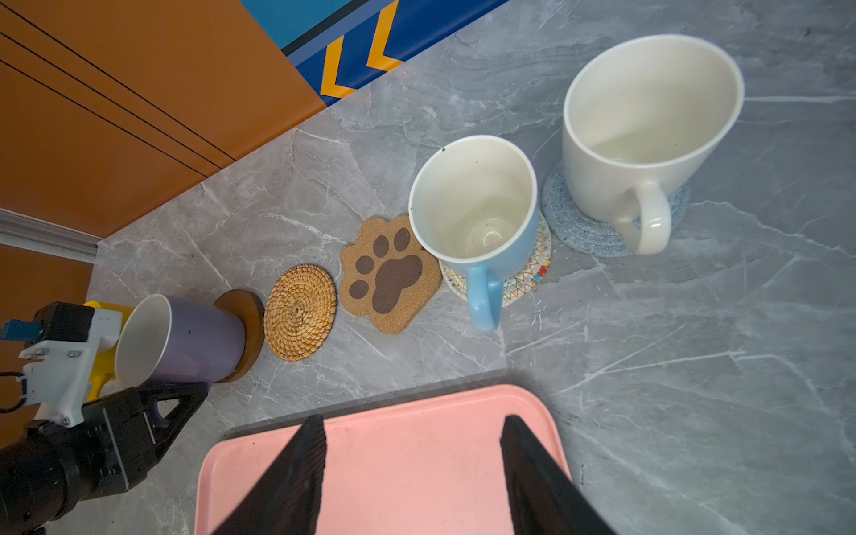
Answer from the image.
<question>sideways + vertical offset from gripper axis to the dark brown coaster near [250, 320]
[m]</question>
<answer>left by 0.204 meters; down by 0.145 meters</answer>
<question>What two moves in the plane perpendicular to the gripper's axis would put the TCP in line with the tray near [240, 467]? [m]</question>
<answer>left by 0.191 meters; down by 0.251 meters</answer>
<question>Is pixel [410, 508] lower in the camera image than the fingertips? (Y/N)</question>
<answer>Y</answer>
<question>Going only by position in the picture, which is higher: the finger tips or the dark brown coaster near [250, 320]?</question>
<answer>the dark brown coaster near [250, 320]</answer>
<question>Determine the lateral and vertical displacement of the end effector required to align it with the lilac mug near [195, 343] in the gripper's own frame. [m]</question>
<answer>left by 0.223 meters; down by 0.122 meters</answer>
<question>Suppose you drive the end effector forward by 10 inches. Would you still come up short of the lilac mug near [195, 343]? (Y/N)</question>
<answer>N</answer>
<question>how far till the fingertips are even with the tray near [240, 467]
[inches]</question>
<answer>5.4 inches</answer>
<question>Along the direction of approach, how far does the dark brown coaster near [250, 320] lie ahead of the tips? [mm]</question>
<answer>243 millimeters</answer>
